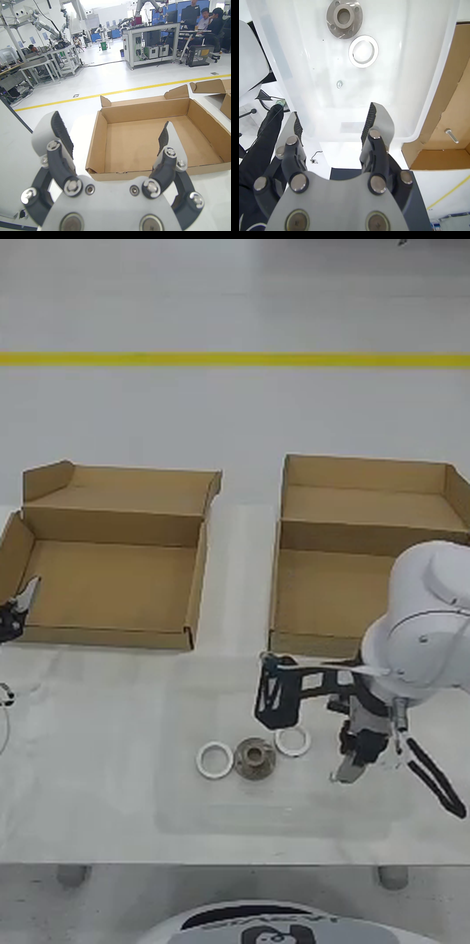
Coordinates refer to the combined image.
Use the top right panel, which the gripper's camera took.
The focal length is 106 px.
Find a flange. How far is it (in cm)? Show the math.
Pixel: (356, 24)
Edges: (326, 19), (362, 19)
Apparent size = 362 - 326 = 36 px
Actual size ≈ 5.6 cm
Distance from the camera = focal length × actual size / apparent size = 106 × 5.6 / 36 = 16.5 cm
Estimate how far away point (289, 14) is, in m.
0.166
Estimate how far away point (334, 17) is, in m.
0.143
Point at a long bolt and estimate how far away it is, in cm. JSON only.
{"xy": [451, 136], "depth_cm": 24.6}
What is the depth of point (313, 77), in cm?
22.7
